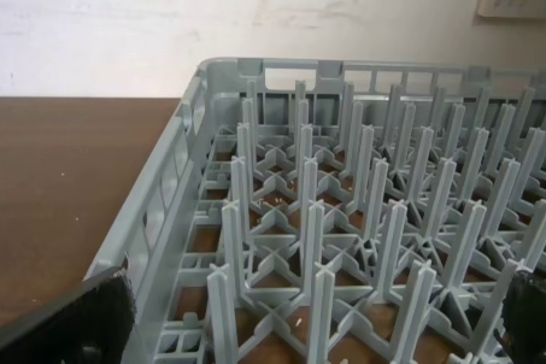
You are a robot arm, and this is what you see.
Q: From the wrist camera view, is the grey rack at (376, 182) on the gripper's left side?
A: no
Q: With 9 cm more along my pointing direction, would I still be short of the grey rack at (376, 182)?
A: yes
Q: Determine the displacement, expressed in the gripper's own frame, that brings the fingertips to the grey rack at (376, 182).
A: 4.4 cm right, 8.0 cm down and 19.1 cm forward
